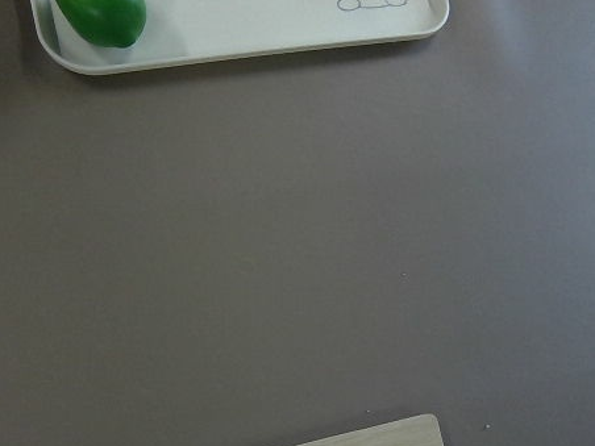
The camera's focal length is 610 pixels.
What is the depth value of the spot at pixel column 348, row 12? [inches] about 18.8 inches
What depth does the camera see the spot at pixel column 250, row 288 at? [inches] about 15.5 inches
how far away is the spot at pixel column 258, row 154 from the camera in this shot
[inches] about 16.8 inches
Which is closer to where the photo was taken from, the spot at pixel column 196, row 271 or the spot at pixel column 365, row 55? the spot at pixel column 196, row 271
Less than 28 inches from the camera: is that where the spot at pixel column 440, row 395 is? yes
What is the depth value of the spot at pixel column 354, row 111? [inches] about 17.9 inches
